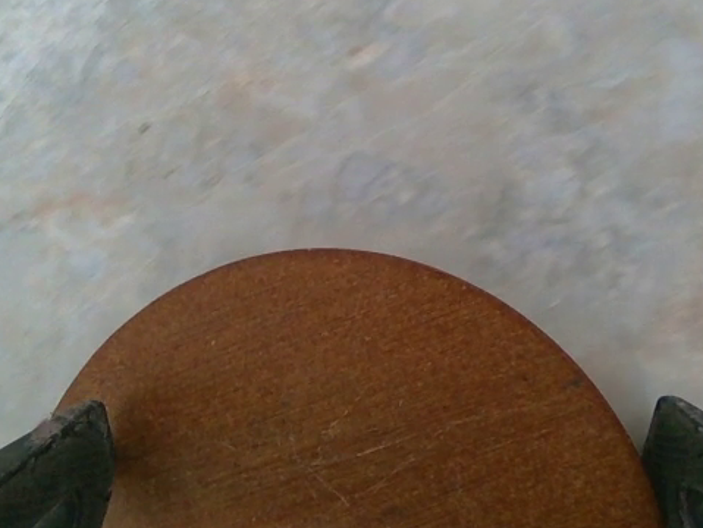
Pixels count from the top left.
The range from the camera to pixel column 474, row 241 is 10 cm.
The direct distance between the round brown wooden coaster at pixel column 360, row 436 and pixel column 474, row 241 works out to 4 cm.
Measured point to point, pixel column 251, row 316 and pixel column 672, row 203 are 8 cm apart.
